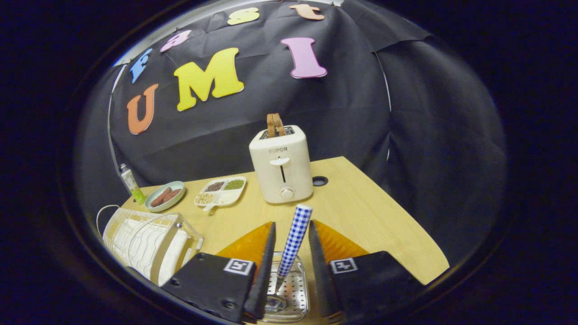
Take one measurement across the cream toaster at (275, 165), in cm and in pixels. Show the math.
Real size ≈ 11.4 cm
Endpoints: (254, 170), (309, 159)
Apparent size = √((309 − 254)² + (170 − 159)²) = 56 px
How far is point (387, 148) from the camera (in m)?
0.685
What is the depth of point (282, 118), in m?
0.578
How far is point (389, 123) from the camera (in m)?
0.623
